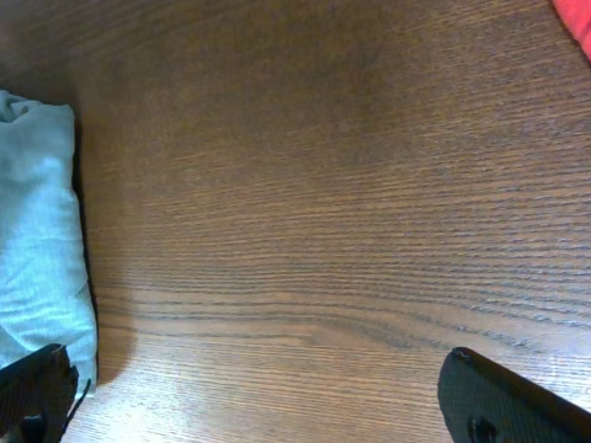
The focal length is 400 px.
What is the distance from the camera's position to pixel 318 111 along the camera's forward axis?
18.9 centimetres

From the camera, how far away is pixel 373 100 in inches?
7.09

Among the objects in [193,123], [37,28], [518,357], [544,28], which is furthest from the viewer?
[37,28]

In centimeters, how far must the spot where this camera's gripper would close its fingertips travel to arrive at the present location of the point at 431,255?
11.4

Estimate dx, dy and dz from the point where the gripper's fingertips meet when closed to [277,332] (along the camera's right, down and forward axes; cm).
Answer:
(0.0, 2.5, 11.9)

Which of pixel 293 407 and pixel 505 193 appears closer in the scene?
pixel 505 193

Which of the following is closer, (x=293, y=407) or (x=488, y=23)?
(x=488, y=23)

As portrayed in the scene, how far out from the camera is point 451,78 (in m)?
0.169

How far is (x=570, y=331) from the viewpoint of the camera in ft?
0.558

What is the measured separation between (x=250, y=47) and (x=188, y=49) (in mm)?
36

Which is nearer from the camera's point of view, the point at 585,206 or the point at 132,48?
the point at 585,206

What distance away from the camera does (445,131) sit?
0.173 metres

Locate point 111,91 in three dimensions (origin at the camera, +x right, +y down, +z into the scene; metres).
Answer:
(-0.109, -0.077, 0.226)

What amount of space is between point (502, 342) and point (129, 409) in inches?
8.98

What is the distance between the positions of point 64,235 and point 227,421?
15.0 cm

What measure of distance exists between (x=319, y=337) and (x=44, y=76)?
0.234 metres

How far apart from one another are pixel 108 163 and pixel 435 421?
225 millimetres

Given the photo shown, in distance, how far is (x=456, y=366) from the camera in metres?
0.093

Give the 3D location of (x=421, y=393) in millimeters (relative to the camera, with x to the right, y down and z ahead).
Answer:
(59, 81, 193)

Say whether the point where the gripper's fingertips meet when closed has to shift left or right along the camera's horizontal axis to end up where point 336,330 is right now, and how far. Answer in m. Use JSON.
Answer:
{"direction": "right", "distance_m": 0.030}

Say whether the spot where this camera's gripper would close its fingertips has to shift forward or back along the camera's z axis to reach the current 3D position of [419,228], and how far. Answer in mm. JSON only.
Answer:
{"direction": "forward", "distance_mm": 88}

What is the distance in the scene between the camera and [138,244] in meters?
0.236

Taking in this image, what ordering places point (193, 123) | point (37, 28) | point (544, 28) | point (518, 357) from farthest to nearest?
1. point (37, 28)
2. point (193, 123)
3. point (518, 357)
4. point (544, 28)

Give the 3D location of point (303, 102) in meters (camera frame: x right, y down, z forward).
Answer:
(0.003, -0.056, 0.190)

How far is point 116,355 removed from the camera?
0.840 ft

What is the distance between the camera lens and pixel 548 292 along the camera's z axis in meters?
0.170

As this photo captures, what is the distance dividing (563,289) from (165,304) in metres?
0.198
